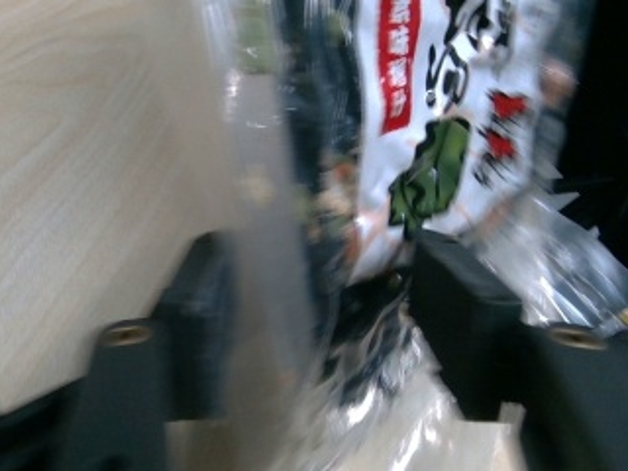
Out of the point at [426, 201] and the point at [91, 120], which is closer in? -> point at [426, 201]
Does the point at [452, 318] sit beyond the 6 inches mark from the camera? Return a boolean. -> False
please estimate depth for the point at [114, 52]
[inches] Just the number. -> 7
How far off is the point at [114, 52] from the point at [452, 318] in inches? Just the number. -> 7
